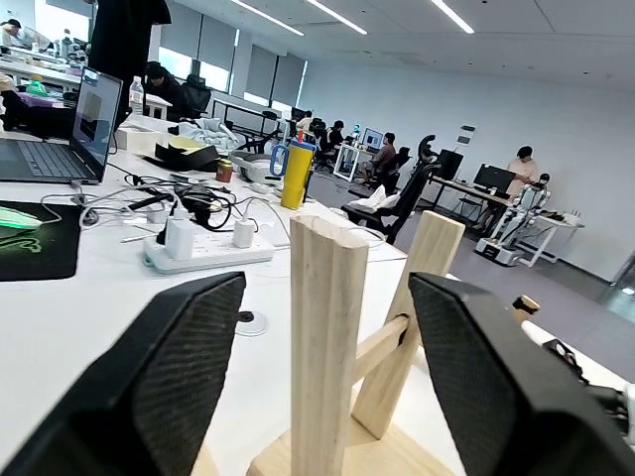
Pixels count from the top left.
### What distance is point [339, 296] from the camera at, in millimeters?
141 millimeters

### I want the depth gap: how far behind point [172, 363] is point [282, 412], in millimeters?
257 millimeters

### Is point [23, 358] at less than 150 millimeters from the camera?
no

